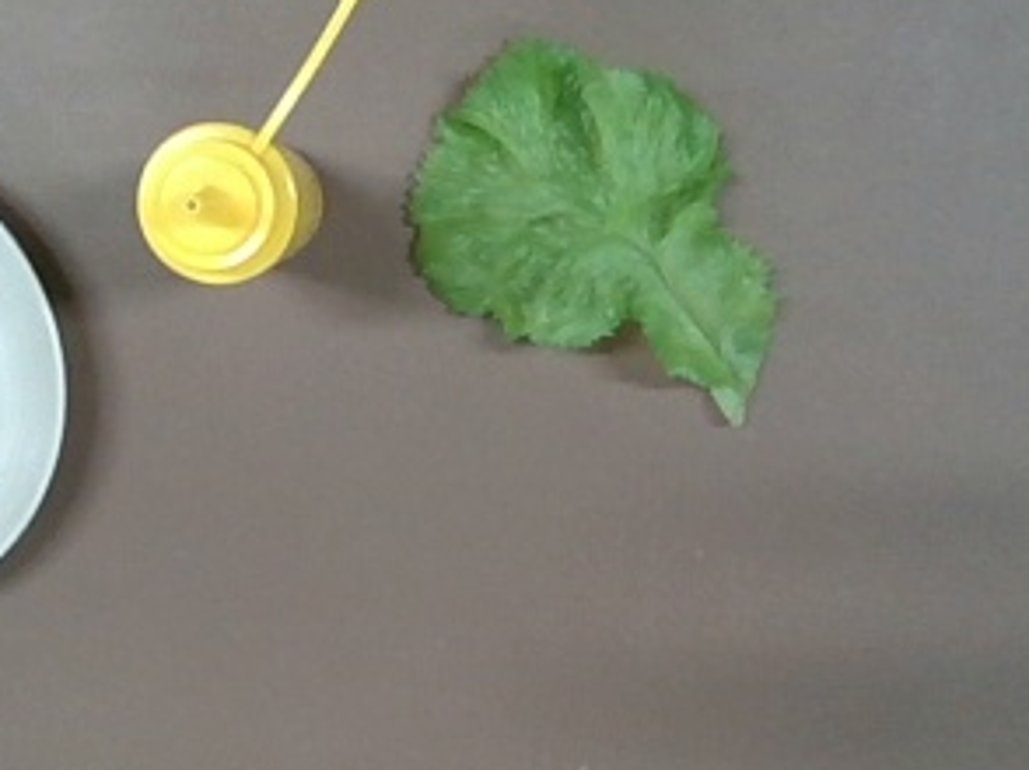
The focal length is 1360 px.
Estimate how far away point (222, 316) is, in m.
0.548
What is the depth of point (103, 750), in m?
0.583
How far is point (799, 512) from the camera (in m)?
0.562
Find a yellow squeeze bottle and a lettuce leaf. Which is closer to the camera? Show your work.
Yellow squeeze bottle: at (229, 197), depth ≈ 39.0 cm
Lettuce leaf: at (572, 180), depth ≈ 52.5 cm
Compare the depths: 39.0 < 52.5
Closer: yellow squeeze bottle
